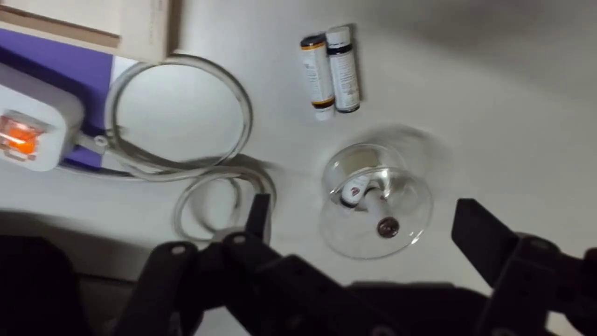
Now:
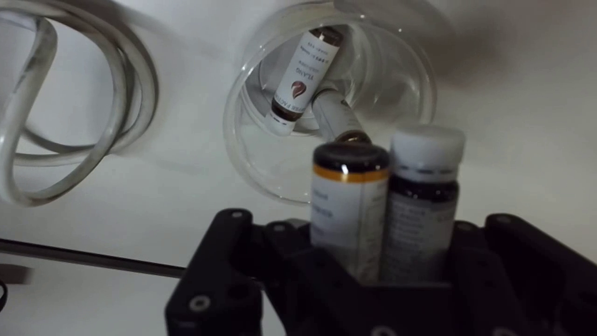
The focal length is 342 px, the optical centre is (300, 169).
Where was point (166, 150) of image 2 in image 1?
[279, 228]
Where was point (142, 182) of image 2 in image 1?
hidden
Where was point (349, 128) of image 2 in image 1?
[385, 215]
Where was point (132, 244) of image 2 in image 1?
hidden
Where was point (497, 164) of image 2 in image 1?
[506, 217]
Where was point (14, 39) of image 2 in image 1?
[209, 183]
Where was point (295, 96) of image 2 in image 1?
[353, 195]
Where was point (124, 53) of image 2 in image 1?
[261, 183]
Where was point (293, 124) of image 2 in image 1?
[353, 209]
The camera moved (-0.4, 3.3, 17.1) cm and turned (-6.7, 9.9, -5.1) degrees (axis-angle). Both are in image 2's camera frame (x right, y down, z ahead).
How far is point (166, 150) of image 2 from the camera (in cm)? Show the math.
Match in image 1: (279, 228)
Lens distortion: small
Corrected for the turn = (279, 228) rotated by (6.7, -9.9, 5.1) degrees = (216, 184)
Shift in x = 216 - 166 = 50 px
Pixels from centre = 216 - 300 = -84 px
Depth = (focal length * move right - pixels from centre * move ahead) / shift = (342 * (-0.4) - (-84) * 17.1) / 50 = (-136.8 - (-1436.4)) / 50 = 1299.6 / 50 = 26.0 cm
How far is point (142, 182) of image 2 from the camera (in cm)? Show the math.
Match in image 1: hidden, so can't triangulate
Estimated depth ~ 27.9 cm
